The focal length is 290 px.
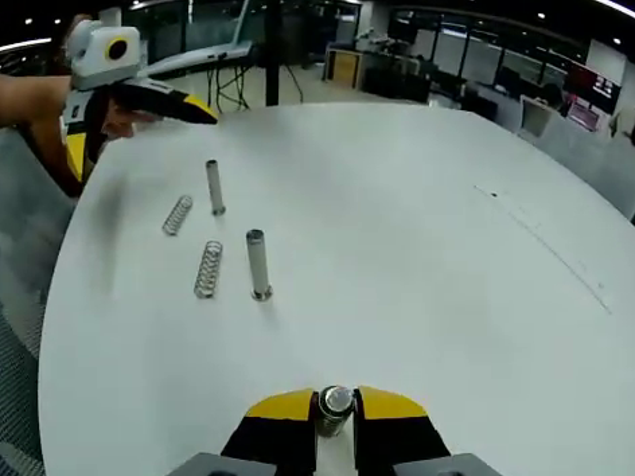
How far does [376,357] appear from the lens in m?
0.18

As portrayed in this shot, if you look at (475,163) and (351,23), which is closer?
(475,163)

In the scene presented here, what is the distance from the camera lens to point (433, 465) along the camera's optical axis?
4.7 centimetres

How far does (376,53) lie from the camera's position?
4.32 meters

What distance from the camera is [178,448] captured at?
0.381 ft

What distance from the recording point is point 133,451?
0.11m

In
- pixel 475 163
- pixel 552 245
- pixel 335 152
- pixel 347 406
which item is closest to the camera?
pixel 347 406

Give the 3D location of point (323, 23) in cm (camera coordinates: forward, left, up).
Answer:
(443.4, -8.0, 425.0)

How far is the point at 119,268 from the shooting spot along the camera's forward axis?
0.22 m

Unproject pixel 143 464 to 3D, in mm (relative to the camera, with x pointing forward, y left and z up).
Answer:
(102, 105, -128)

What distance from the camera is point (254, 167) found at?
0.38 m

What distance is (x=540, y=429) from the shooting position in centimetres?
12.2

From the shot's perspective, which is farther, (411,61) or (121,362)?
(411,61)

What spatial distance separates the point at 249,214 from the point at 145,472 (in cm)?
25.3

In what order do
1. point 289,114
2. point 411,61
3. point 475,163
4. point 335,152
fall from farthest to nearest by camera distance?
point 411,61, point 289,114, point 475,163, point 335,152

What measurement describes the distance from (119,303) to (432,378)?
251mm

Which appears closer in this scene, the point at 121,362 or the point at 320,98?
the point at 121,362

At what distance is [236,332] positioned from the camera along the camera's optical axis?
0.18 metres

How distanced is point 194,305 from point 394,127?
56.9 centimetres

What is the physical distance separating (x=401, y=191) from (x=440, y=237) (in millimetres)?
96

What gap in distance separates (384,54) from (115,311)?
5516mm

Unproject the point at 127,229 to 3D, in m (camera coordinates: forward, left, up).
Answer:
(0.267, 0.212, 0.015)

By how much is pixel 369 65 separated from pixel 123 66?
5221 mm
